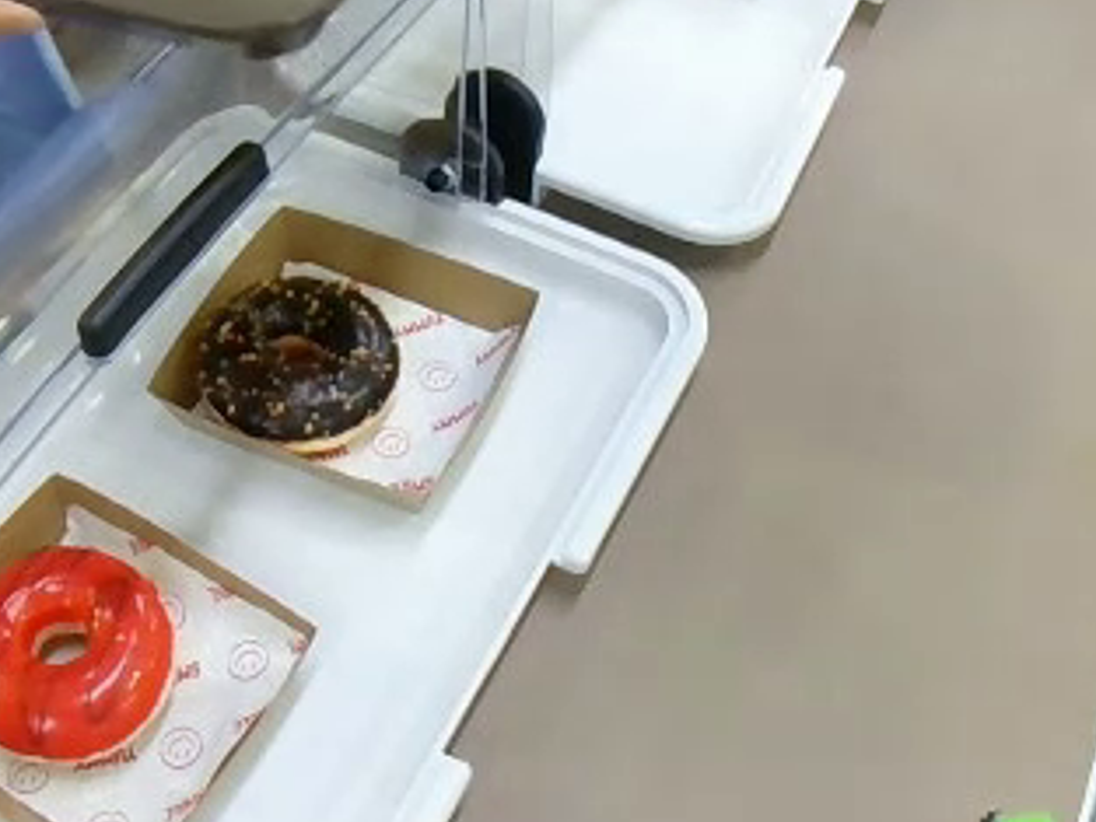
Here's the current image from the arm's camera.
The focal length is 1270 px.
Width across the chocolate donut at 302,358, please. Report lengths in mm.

It measures about 90 mm.

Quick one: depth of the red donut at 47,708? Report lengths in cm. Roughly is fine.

The camera is 46 cm from the red donut at 47,708.

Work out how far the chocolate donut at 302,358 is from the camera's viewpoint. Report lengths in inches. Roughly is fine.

The depth is 23 in.

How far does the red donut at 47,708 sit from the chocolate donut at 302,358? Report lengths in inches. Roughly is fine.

~8 in

